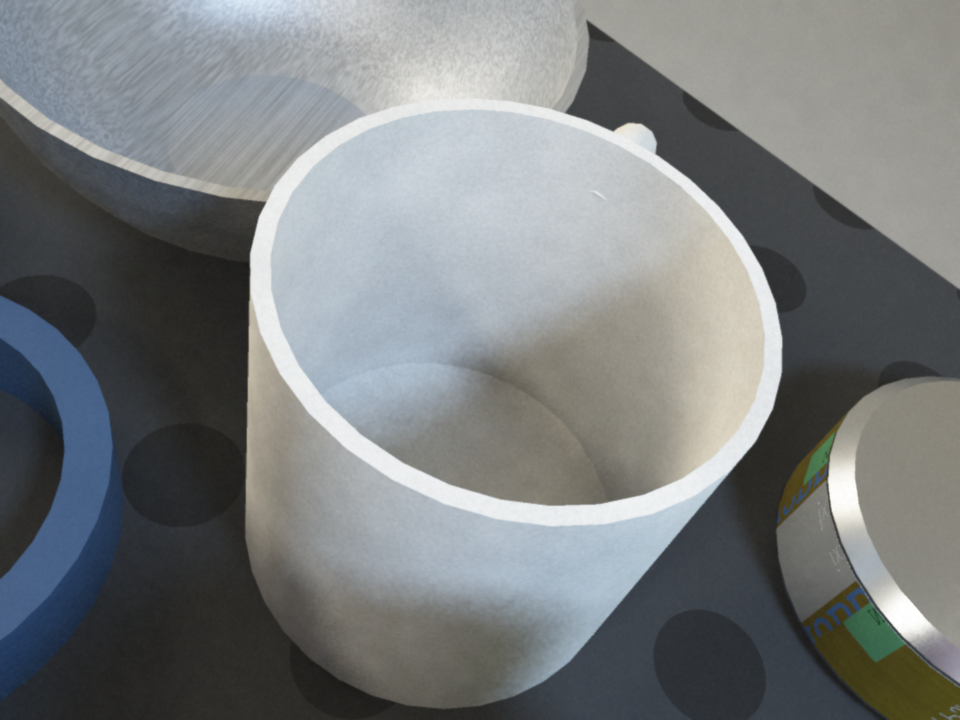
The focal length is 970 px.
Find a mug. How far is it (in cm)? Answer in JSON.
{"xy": [490, 376], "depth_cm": 24.8}
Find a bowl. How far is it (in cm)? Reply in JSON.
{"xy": [251, 90], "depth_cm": 29.2}
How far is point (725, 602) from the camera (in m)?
0.229
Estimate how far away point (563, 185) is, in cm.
19.4
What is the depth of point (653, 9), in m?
1.660
